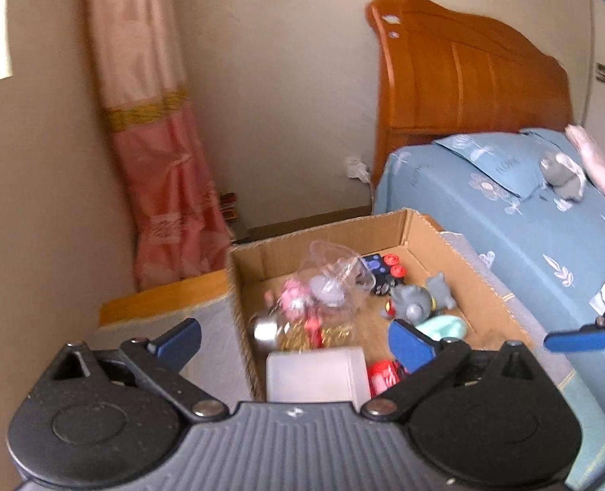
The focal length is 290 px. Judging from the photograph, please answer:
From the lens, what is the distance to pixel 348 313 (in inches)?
12.10

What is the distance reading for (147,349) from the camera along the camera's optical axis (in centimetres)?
9.3

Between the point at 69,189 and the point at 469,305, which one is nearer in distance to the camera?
the point at 469,305

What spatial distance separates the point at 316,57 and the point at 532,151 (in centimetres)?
95.5

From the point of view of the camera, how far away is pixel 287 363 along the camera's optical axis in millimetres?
228

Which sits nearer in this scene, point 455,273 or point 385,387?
point 385,387

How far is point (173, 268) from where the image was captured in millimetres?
706

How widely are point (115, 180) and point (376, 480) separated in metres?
0.813

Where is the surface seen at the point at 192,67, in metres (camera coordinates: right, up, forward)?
(-0.360, 0.596, 0.803)

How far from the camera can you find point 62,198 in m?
0.364

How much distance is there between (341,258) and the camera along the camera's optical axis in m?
0.323

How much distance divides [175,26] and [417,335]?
0.820m

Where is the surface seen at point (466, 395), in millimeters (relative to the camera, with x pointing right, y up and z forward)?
(39, -35, 55)

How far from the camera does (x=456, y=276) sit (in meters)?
0.311

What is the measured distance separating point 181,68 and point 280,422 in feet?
2.700

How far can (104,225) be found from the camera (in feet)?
1.763

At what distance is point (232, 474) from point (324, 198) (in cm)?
129.7

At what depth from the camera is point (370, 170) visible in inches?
49.73

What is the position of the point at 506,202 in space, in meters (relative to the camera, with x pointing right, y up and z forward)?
(0.621, 0.133, 0.737)

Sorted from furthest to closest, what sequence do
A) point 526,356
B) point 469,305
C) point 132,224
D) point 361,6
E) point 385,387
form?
point 361,6
point 132,224
point 469,305
point 385,387
point 526,356

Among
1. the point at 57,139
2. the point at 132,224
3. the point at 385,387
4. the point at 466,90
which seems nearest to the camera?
the point at 385,387

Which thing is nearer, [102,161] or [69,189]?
[69,189]

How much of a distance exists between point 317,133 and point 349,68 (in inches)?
11.71
